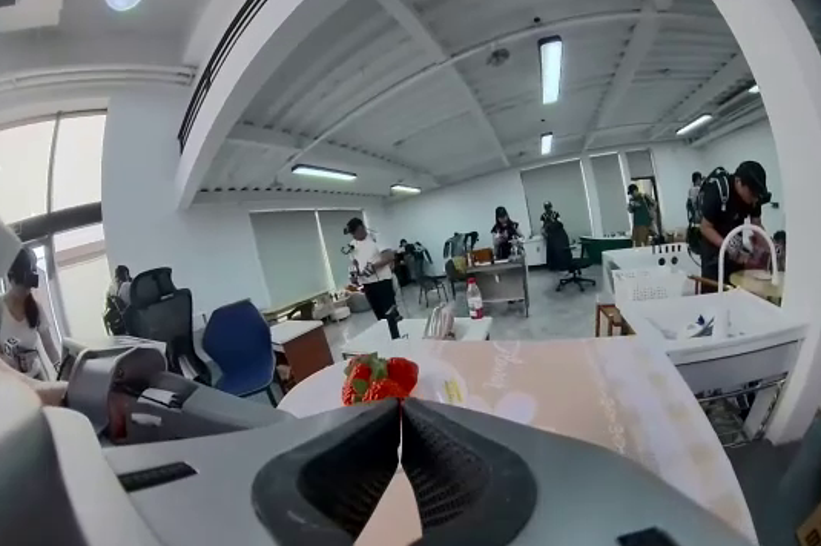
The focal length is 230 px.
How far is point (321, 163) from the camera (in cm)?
313.2
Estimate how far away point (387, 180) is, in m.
4.535
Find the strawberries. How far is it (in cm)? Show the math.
Position in the image: (381, 376)
Opposite edges: (344, 380), (418, 380)
Apparent size = 418 - 344 = 74 px
Physical size ~ 5.8 cm
Distance = focal length * physical size / apparent size = 230 * 5.8 / 74 = 18.0 cm
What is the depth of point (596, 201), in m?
4.092
